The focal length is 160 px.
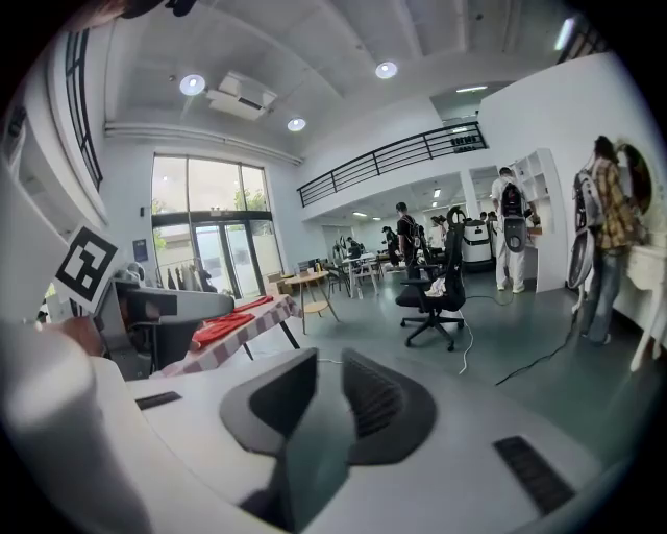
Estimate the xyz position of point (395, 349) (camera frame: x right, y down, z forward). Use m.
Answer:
(0.608, 0.703, 1.279)

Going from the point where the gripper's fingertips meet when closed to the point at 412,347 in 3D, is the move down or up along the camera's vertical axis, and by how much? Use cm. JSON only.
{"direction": "down", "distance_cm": 62.8}

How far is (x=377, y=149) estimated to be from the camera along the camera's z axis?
12.301 ft

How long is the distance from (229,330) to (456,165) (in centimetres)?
509.4

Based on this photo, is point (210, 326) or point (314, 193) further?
point (314, 193)

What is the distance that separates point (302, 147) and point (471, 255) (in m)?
6.50

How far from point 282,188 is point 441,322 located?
599.7 cm

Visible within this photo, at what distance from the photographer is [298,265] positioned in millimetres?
5225

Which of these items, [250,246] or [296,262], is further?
[296,262]

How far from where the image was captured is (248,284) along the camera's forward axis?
14.169 ft

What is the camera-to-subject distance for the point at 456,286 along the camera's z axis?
103.1 centimetres

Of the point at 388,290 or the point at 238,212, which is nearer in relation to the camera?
the point at 388,290

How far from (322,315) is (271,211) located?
423.6cm

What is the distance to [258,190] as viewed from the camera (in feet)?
15.75

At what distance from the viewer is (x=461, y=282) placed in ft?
3.48

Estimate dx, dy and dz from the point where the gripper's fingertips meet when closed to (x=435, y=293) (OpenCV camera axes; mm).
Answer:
(913, 127, 1074)

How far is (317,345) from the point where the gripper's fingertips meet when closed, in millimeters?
1720

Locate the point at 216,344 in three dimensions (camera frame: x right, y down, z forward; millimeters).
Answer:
(-475, 307, 549)

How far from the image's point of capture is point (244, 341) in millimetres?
676

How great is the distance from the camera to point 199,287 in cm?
283.3

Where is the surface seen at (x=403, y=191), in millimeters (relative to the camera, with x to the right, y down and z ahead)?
(2309, -2483, 4235)

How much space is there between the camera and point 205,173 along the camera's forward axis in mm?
3309

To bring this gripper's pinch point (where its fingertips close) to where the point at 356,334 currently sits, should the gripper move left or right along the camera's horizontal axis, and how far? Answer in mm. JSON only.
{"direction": "right", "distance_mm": 331}

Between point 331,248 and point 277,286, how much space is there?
3.90 metres

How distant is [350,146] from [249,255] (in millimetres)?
4675

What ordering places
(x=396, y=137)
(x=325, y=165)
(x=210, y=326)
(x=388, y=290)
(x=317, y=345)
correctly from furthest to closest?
(x=325, y=165) → (x=396, y=137) → (x=388, y=290) → (x=317, y=345) → (x=210, y=326)

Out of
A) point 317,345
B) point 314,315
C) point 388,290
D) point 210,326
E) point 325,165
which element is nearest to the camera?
point 210,326
